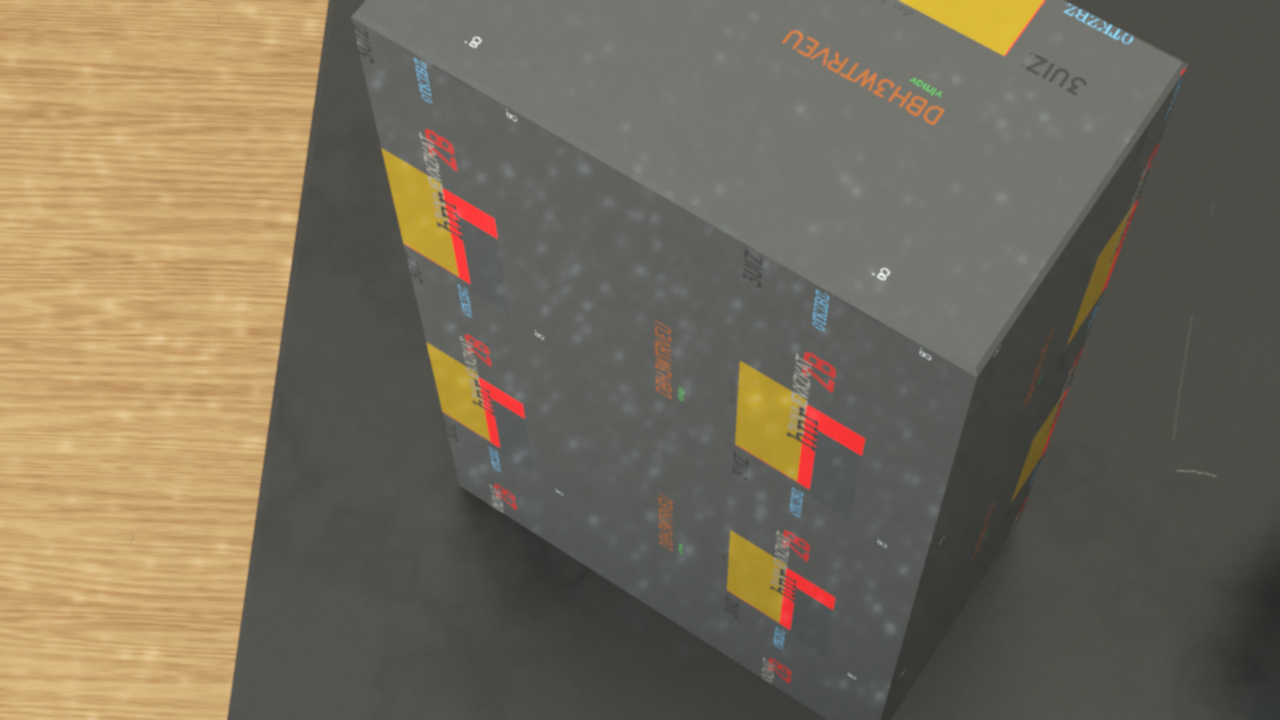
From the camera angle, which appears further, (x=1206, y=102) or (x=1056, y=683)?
(x=1206, y=102)

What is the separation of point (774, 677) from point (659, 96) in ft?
0.563

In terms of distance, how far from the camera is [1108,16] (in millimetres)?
518

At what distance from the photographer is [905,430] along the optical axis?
31.0cm

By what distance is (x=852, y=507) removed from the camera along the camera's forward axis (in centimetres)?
34.4

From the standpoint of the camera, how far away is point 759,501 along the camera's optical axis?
0.366 meters

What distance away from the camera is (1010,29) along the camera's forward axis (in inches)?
12.10

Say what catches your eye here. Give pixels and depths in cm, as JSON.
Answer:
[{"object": "box", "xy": [764, 290], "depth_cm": 30.1}]

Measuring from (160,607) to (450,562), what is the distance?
912 mm

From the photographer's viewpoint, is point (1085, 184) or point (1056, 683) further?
point (1056, 683)

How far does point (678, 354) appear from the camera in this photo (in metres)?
0.337

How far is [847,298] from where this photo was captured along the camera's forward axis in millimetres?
289

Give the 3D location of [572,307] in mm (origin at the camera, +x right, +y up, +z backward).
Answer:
(-11, 8, -348)

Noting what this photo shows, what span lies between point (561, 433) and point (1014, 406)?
0.312ft

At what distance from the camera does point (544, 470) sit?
0.422m

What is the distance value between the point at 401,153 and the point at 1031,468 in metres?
0.149

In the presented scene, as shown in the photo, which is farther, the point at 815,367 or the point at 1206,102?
the point at 1206,102

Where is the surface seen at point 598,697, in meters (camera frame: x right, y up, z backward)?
(-0.009, -0.070, -0.444)
